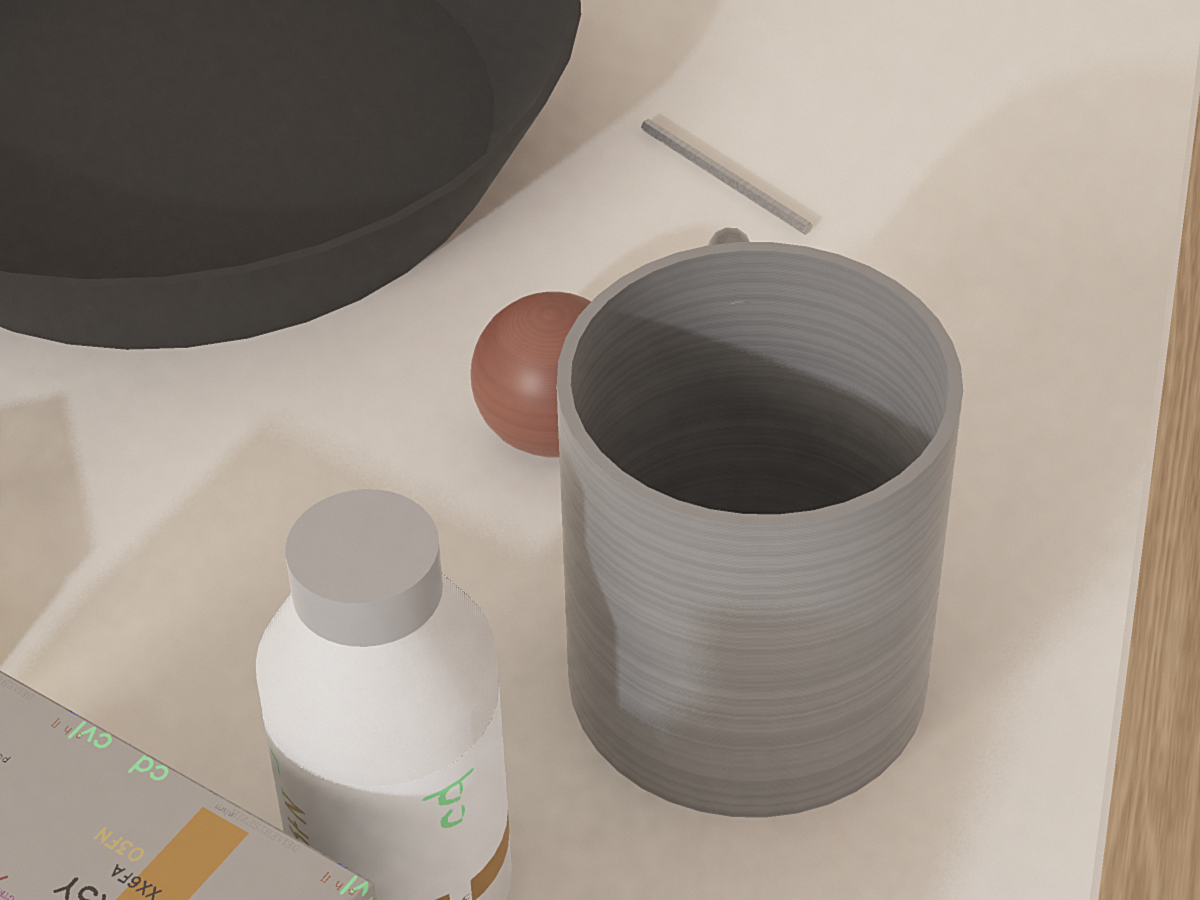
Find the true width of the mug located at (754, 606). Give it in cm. 8.4 cm
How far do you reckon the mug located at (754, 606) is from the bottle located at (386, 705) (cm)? 8.3 cm
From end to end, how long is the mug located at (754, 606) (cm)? 13.1 cm
